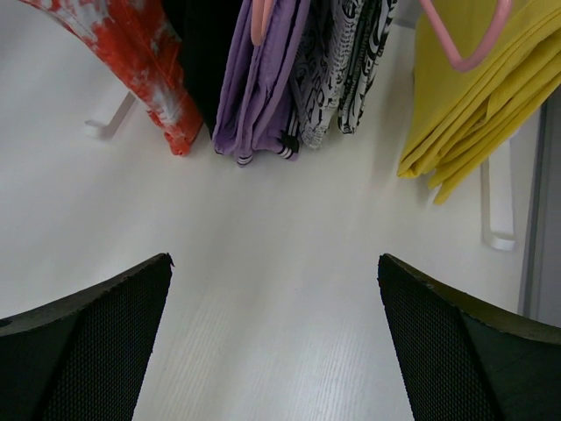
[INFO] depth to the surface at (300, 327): 41.5 cm.
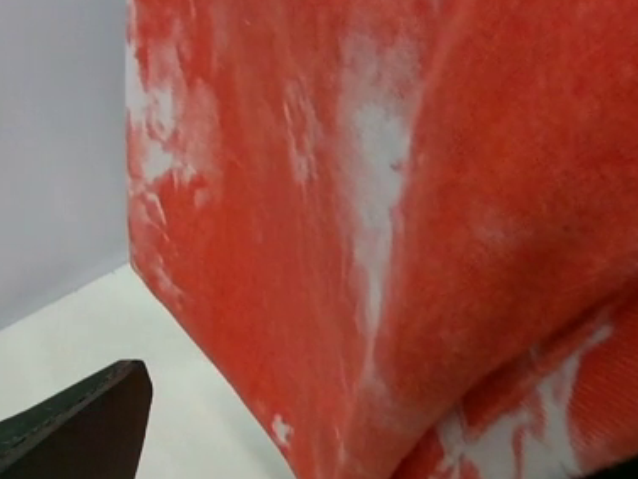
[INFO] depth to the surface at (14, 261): 62.6 cm.
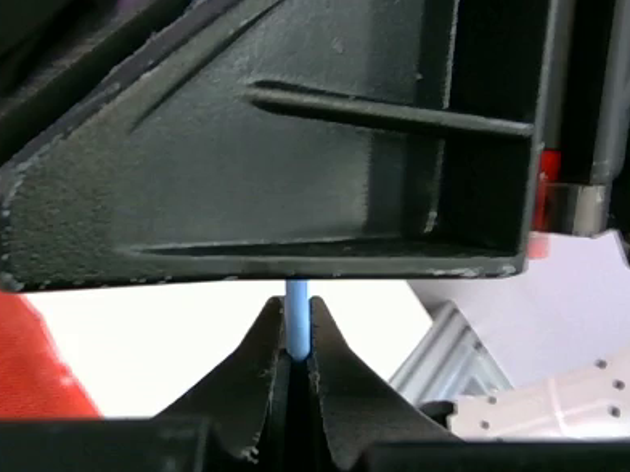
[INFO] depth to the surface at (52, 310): 51.6 cm.
